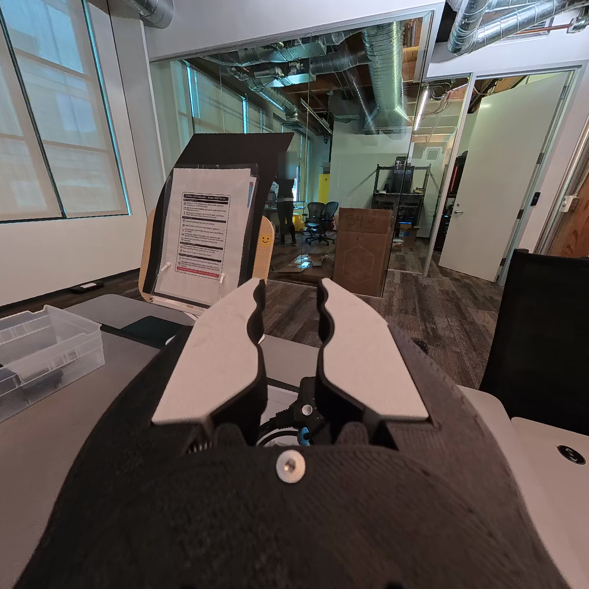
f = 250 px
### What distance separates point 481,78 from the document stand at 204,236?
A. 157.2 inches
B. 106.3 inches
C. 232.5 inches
A

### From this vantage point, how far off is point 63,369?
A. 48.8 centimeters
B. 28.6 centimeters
A

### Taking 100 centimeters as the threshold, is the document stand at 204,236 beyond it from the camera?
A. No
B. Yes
A

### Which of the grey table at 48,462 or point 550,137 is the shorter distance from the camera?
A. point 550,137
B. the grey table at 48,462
B

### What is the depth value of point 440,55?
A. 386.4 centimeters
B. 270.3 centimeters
B

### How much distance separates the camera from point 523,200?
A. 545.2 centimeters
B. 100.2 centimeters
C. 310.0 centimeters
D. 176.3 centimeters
C

